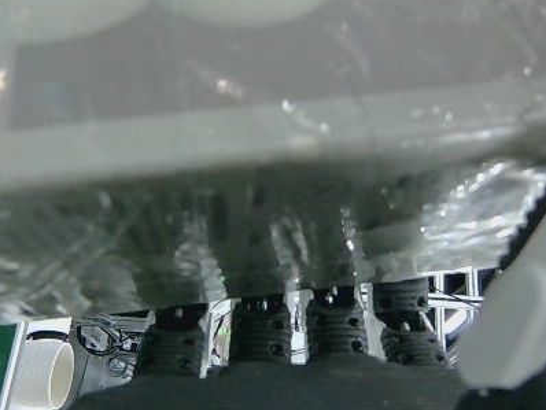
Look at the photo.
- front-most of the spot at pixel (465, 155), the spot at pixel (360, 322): The spot at pixel (465, 155).
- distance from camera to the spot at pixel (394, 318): 178 millimeters.
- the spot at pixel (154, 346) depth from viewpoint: 163 millimeters.
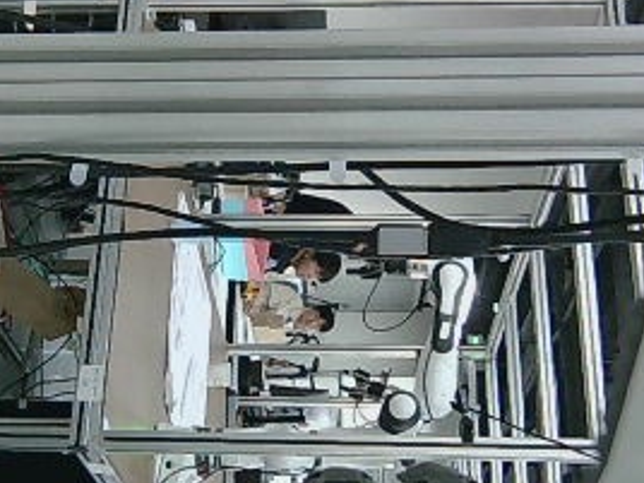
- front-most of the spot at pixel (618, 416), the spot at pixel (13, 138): The spot at pixel (618, 416).
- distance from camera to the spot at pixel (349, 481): 210 millimeters.
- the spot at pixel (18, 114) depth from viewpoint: 543 millimeters.
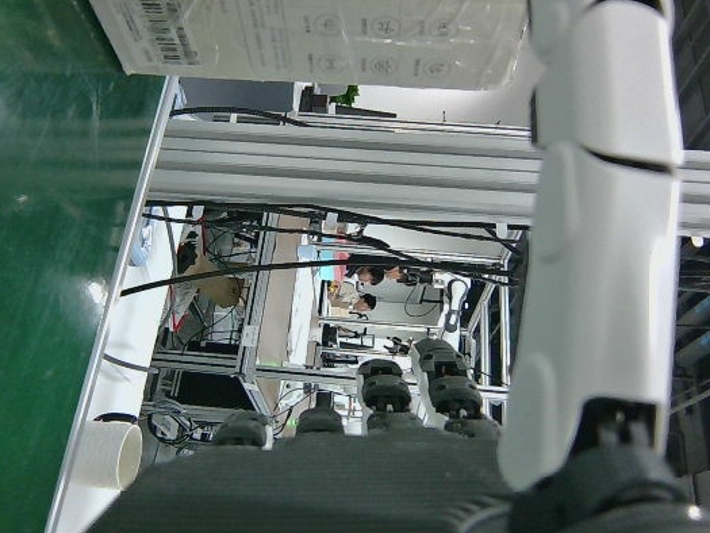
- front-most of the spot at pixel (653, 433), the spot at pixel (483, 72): The spot at pixel (653, 433).
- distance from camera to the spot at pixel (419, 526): 81 millimeters.
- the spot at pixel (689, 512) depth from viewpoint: 68 millimeters.
